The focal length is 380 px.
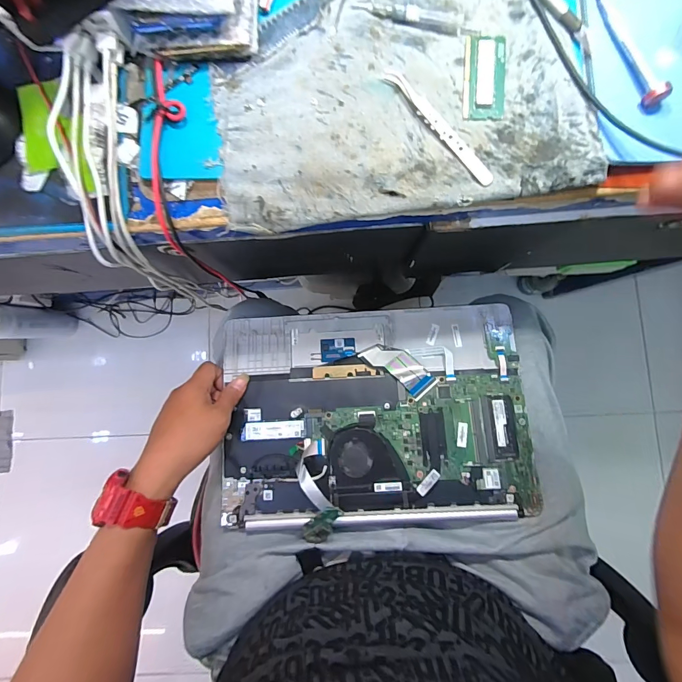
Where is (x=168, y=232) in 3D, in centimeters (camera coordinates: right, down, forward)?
(-14.0, -8.9, 30.2)

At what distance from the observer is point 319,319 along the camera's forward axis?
476 mm

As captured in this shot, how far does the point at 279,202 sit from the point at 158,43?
0.156m

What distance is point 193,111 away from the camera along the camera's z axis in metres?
0.289

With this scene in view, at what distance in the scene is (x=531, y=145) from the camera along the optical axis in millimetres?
277

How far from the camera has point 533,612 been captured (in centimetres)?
42.7

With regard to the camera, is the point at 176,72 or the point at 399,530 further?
the point at 399,530

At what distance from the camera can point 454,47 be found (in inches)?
11.15

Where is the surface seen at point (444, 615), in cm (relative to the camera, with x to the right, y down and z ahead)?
(9.1, 23.7, 35.6)

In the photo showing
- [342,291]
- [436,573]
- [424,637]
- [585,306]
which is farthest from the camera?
[585,306]

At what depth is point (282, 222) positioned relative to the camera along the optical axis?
29.5 centimetres

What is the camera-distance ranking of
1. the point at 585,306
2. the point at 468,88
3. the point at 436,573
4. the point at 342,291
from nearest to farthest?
the point at 468,88 < the point at 436,573 < the point at 342,291 < the point at 585,306

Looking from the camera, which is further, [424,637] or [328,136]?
[424,637]

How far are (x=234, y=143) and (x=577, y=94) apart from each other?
10.47 inches

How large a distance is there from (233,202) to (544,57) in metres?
0.268

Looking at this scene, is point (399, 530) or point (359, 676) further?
point (399, 530)

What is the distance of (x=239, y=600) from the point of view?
433 mm

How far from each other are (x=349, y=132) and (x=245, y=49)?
105 millimetres

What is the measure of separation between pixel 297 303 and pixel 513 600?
81.1 cm

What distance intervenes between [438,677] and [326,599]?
0.123 metres

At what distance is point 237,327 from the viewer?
475 mm

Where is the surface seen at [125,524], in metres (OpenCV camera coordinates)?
(-0.194, 0.162, 0.358)

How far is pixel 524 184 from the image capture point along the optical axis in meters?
0.280
